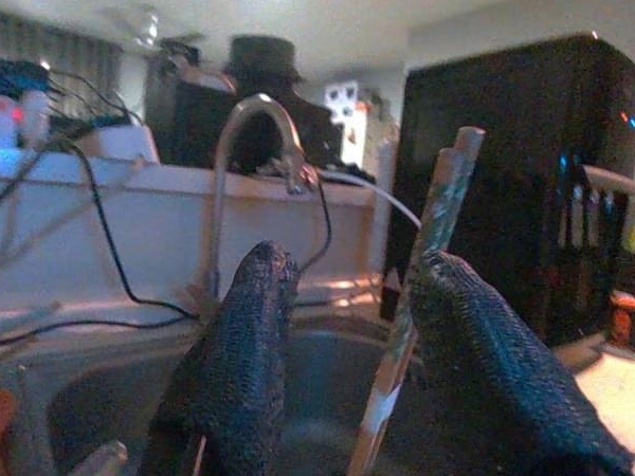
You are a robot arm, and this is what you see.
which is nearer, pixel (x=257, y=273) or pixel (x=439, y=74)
Pixel (x=257, y=273).

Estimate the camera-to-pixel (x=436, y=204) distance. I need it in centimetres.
13.3 cm.

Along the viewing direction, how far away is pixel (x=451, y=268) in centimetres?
8.9 cm.

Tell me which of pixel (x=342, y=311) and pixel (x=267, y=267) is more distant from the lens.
Pixel (x=342, y=311).

